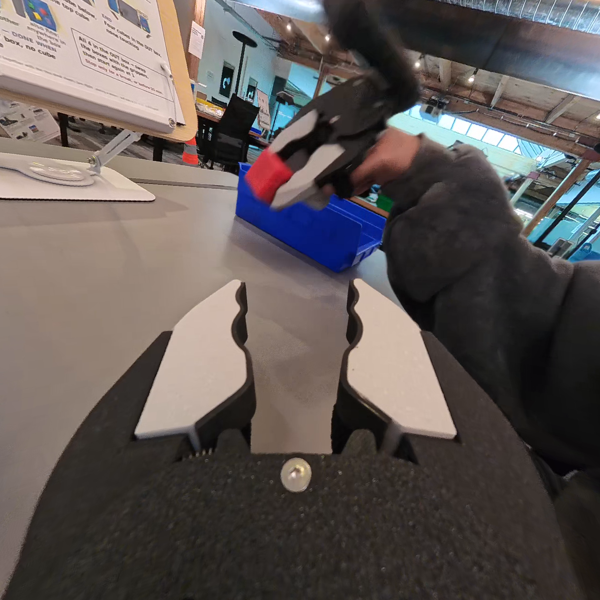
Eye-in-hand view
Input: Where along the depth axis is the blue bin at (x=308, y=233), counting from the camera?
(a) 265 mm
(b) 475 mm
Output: (b) 475 mm
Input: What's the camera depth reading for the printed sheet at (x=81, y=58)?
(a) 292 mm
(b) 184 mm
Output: (a) 292 mm
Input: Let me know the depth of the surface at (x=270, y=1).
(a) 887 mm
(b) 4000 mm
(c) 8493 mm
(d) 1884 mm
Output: (b) 4000 mm
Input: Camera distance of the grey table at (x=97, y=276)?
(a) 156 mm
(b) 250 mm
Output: (b) 250 mm
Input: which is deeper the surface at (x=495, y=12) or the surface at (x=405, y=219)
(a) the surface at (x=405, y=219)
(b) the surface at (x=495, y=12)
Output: (b) the surface at (x=495, y=12)
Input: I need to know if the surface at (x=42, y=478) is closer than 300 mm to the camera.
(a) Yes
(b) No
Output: (a) Yes
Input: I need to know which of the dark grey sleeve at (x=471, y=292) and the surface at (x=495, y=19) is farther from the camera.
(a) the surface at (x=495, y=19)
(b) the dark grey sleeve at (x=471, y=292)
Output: (a) the surface at (x=495, y=19)
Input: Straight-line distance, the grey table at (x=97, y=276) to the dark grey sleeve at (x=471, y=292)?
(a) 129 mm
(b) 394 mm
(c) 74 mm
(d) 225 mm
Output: (b) 394 mm
